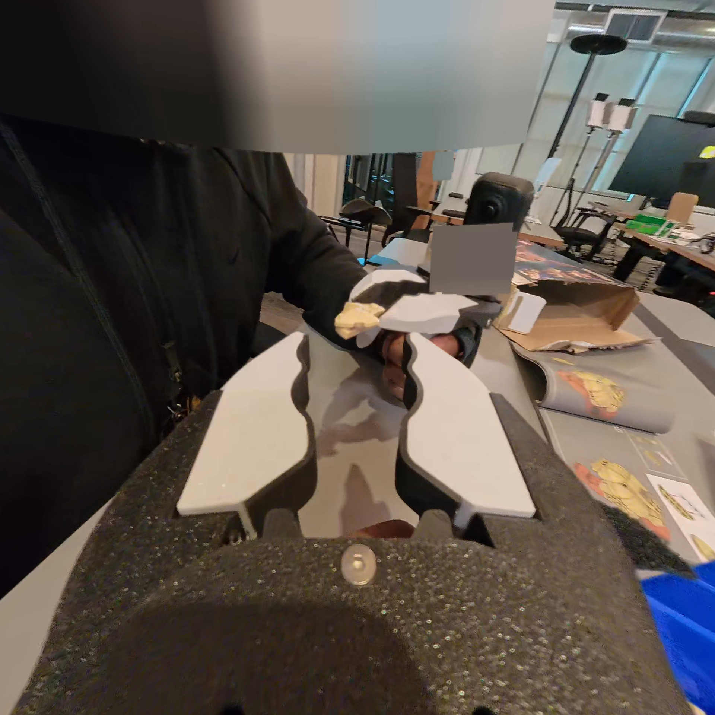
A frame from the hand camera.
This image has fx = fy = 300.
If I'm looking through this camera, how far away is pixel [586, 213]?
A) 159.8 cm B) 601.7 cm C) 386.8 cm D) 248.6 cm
C
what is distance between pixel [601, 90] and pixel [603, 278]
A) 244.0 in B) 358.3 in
A
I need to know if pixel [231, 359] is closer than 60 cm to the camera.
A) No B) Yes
B
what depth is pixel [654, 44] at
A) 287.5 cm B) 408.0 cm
B
